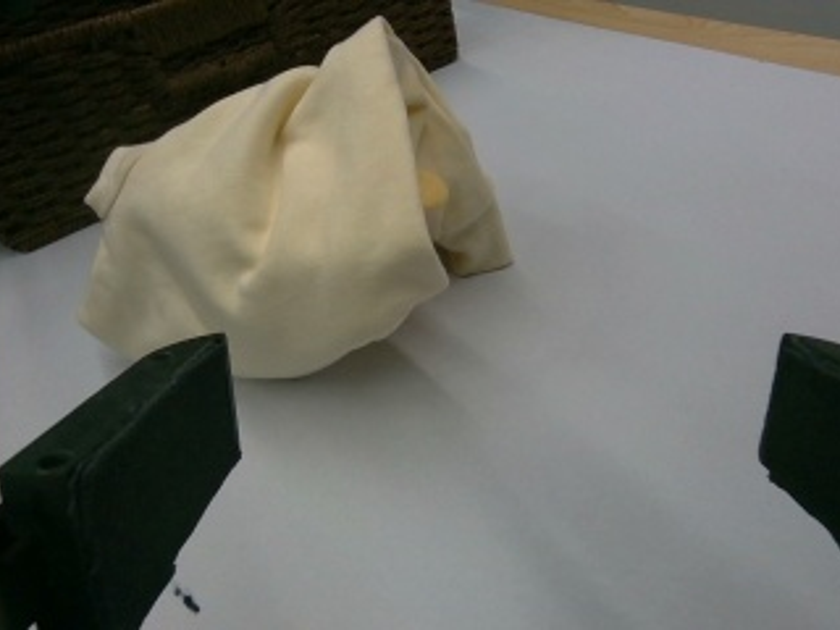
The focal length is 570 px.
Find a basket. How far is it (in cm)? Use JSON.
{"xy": [22, 93], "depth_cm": 33.6}
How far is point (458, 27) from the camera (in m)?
0.549
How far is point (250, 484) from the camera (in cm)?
21.9
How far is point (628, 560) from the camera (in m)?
0.174
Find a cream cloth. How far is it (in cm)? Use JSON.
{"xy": [297, 216], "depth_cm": 18.7}
